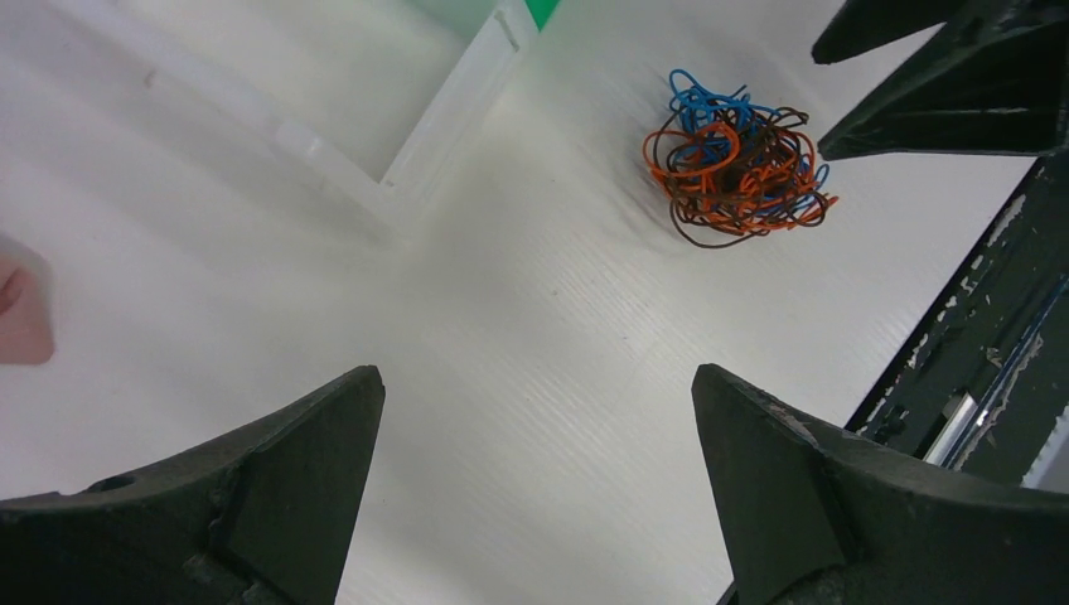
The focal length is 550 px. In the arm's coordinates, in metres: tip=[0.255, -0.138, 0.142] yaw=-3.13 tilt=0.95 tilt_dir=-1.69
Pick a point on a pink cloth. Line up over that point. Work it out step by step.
Pink cloth: pixel (28, 347)
Spot straight below the gripper: (492, 355)
Gap right in the image: about -0.202 m
Gap up in the image: about 0.006 m
Image right, in the arm's axes = (cos(yaw), sin(yaw)) = (cos(-3.13), sin(-3.13)) = (-1.000, -0.012)
Image up, in the arm's axes = (-sin(yaw), cos(yaw)) = (0.012, -1.000)
Move = gap right * image right + gap up * image up = -0.202 * (-1.000, -0.012) + 0.006 * (0.012, -1.000) = (0.202, -0.004) m
New position = tip + move = (0.255, -0.138) + (0.202, -0.004) = (0.457, -0.142) m
Length of the move = sqrt(0.202^2 + (-0.004)^2) = 0.202 m
Lined up already (within 0.02 m)? 0.202 >= 0.02, so no
